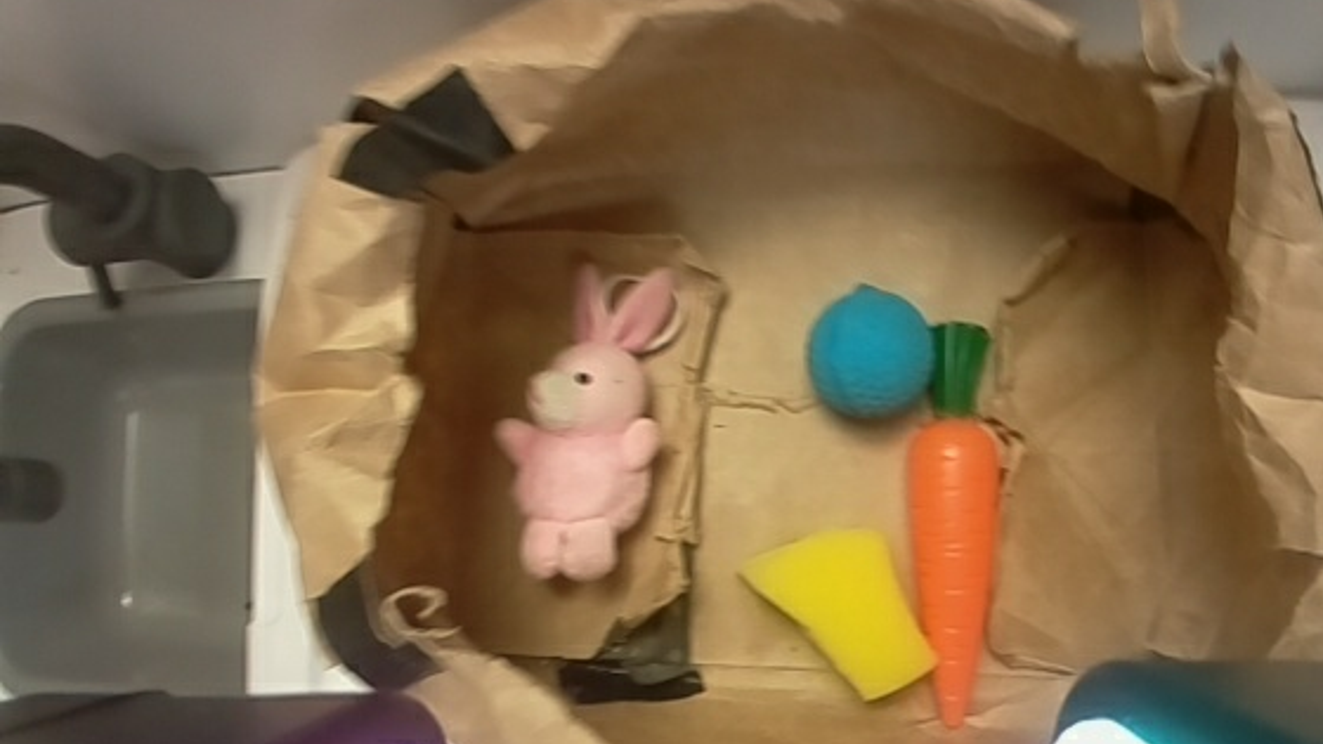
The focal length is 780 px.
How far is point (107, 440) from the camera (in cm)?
36.6
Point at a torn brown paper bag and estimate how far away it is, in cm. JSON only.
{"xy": [1229, 383], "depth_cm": 16.3}
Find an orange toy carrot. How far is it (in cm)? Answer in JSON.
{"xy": [955, 537], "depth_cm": 24.0}
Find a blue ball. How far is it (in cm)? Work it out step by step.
Pixel: (870, 348)
Opposite edges: (871, 286), (871, 419)
Span in the image = 419 − 286 = 133 px
Real span ≈ 4.0 cm
Depth = focal length × real span ÷ span in the image = 780 × 4.0 ÷ 133 = 23.5 cm
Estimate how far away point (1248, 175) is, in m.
0.15
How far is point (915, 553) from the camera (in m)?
0.25
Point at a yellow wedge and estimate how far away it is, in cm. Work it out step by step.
Pixel: (844, 612)
Opposite edges: (805, 538), (872, 699)
Span in the image = √((872 − 805)² + (699 − 538)²) = 174 px
Real span ≈ 5.3 cm
Depth = focal length × real span ÷ span in the image = 780 × 5.3 ÷ 174 = 23.8 cm
